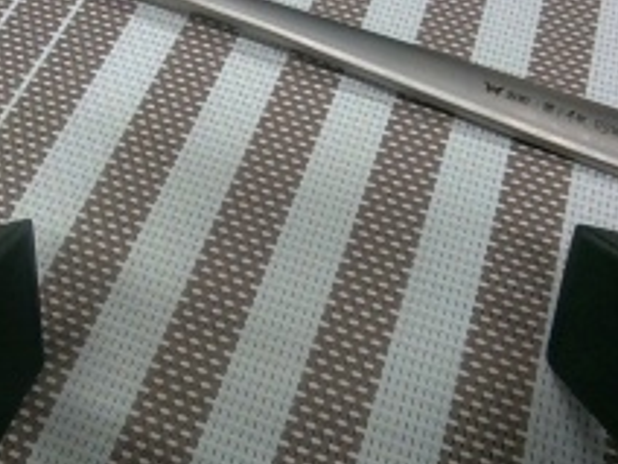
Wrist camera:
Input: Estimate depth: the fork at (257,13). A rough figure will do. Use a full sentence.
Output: The camera sees the fork at (257,13) at a depth of 13 cm.
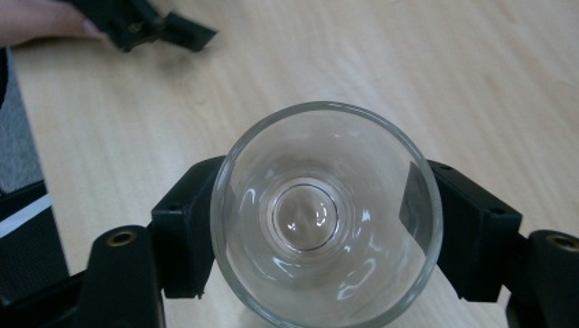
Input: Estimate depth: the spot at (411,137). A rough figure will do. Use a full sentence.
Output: The camera sees the spot at (411,137) at a depth of 23 cm.
